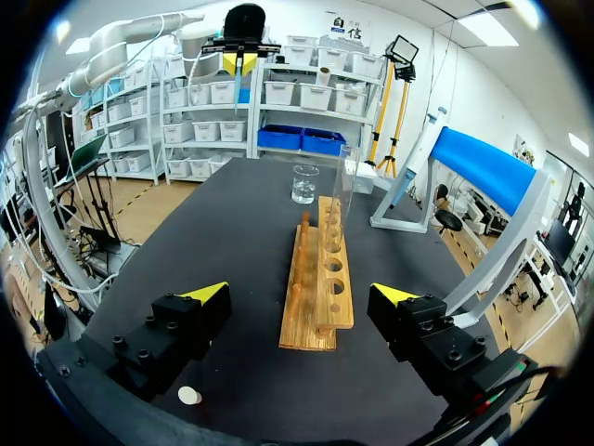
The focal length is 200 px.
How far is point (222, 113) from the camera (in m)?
2.065
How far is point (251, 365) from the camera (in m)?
0.173
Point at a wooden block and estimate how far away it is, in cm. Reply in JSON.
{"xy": [335, 296], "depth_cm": 17.8}
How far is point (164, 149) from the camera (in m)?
1.850
